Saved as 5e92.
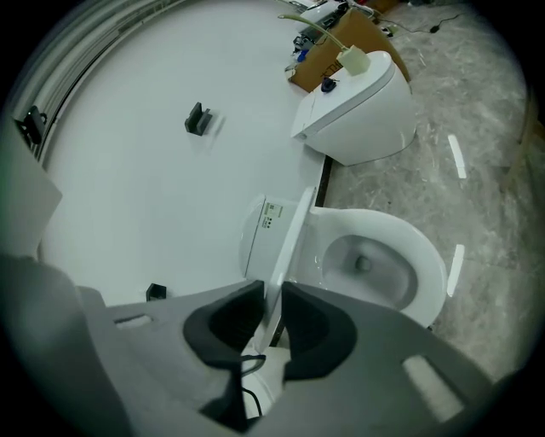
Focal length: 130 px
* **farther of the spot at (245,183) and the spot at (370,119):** spot at (245,183)
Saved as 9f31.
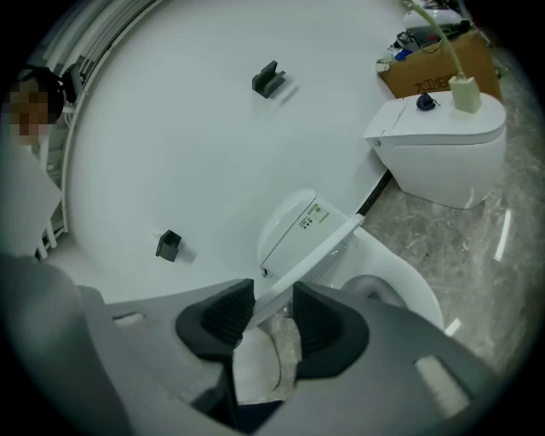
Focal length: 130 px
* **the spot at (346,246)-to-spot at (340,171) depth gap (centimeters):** 30.4
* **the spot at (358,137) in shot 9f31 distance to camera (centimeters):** 68.5
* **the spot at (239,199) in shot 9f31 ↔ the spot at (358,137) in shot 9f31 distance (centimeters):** 88.1
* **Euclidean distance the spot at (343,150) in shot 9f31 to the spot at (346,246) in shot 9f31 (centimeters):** 61.5
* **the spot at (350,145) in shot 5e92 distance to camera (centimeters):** 66.3
